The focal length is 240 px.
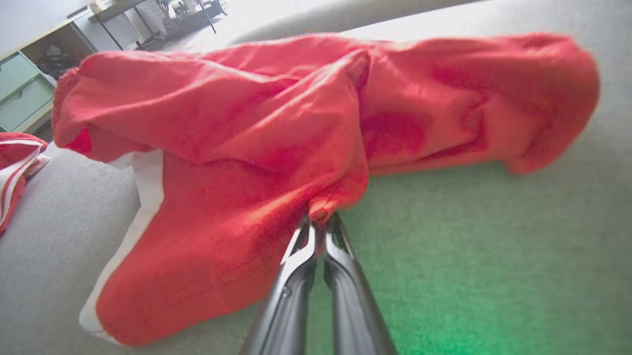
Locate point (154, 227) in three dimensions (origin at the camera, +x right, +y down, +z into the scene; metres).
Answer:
(-0.095, 0.030, 0.143)

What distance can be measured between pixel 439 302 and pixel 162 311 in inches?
4.77

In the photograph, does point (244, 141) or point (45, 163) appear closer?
point (244, 141)

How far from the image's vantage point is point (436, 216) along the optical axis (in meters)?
0.113

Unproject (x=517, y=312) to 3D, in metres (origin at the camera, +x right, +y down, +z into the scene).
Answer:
(0.072, 0.049, 0.085)

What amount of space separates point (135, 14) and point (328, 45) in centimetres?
286.9

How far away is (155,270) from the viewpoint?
0.113m

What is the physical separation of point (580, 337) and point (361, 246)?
81 millimetres

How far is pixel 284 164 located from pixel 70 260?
0.177m

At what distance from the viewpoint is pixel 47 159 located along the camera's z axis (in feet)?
0.990

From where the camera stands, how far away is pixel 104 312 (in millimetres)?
116

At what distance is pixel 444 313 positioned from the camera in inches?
3.57

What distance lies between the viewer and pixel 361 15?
447 mm

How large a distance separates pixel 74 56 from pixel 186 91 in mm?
2553

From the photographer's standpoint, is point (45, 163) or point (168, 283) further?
point (45, 163)

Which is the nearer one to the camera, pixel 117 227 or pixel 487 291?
pixel 487 291

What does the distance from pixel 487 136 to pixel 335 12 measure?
18.26 inches

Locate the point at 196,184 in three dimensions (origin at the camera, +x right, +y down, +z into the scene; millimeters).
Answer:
(-71, 5, 146)

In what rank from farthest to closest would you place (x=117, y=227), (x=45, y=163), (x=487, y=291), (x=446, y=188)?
1. (x=45, y=163)
2. (x=117, y=227)
3. (x=446, y=188)
4. (x=487, y=291)

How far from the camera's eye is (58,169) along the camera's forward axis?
27.5 centimetres

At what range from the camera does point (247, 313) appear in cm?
10.6

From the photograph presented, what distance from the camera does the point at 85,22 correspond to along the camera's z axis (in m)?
1.690

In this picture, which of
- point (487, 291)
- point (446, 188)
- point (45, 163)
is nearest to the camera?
point (487, 291)
